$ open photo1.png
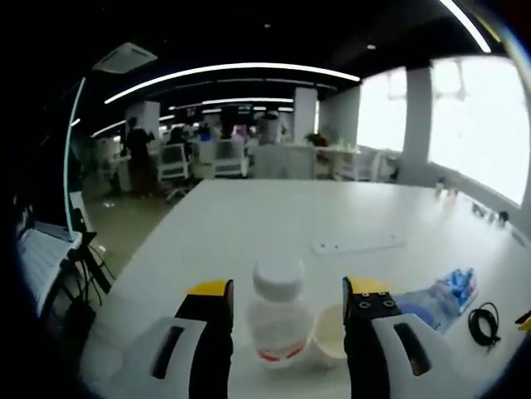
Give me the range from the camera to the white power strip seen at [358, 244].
About 16.5 in.
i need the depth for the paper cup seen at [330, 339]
Approximately 6.4 in.
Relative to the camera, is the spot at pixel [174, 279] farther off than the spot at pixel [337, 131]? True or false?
False.
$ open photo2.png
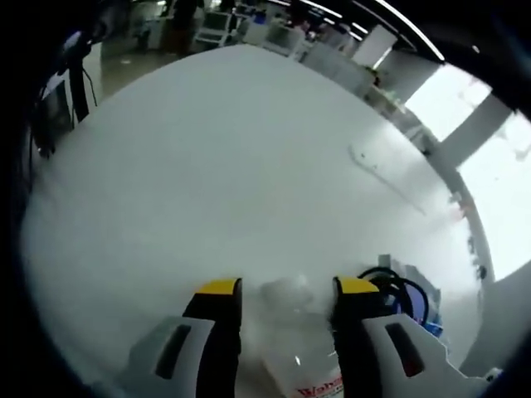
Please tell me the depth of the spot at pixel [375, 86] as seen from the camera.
About 89.7 in.
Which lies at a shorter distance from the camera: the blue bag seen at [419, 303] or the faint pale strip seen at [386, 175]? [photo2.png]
The blue bag is nearer.
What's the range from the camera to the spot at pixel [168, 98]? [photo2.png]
I'd say 7.5 in.
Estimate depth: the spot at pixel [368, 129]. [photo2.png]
Approximately 17.8 in.
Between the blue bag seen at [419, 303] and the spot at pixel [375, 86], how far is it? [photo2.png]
My estimate is 133.0 in.
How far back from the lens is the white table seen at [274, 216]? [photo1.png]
21.6 in.
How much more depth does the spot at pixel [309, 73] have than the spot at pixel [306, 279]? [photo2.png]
Around 16.0 in deeper.
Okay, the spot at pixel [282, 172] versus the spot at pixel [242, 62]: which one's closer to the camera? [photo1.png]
Going with the spot at pixel [282, 172].
